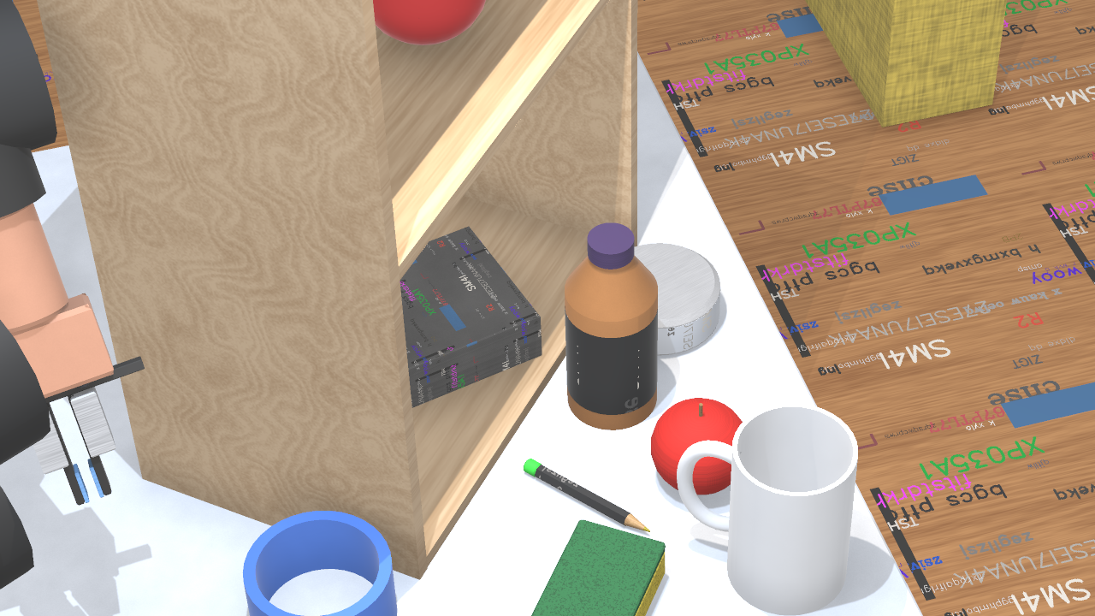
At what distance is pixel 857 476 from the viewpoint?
240.5 centimetres

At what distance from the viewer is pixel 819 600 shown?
144.6 centimetres

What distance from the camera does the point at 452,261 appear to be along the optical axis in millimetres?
1618

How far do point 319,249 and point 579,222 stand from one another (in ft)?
1.355

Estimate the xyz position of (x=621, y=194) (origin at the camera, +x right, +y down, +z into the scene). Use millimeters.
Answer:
(52, -80, 1650)

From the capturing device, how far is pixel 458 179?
135.5 cm

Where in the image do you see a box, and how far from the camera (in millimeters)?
(463, 317), 1577 millimeters

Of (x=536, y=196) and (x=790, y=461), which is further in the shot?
(x=536, y=196)

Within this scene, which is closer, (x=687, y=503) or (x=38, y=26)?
(x=687, y=503)

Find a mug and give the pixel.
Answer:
(780,527)

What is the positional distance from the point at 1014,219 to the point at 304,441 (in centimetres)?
143.4

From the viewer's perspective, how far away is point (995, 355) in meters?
2.524

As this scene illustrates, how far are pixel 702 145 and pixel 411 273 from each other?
4.010 ft

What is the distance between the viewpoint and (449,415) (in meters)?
1.566

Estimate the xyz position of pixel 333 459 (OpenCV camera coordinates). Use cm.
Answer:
(-13.2, 9.3, 143.3)

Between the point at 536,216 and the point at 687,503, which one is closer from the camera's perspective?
the point at 687,503

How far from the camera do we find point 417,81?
1420 millimetres

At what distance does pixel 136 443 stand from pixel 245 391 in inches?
5.13

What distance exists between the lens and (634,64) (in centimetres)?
157.1
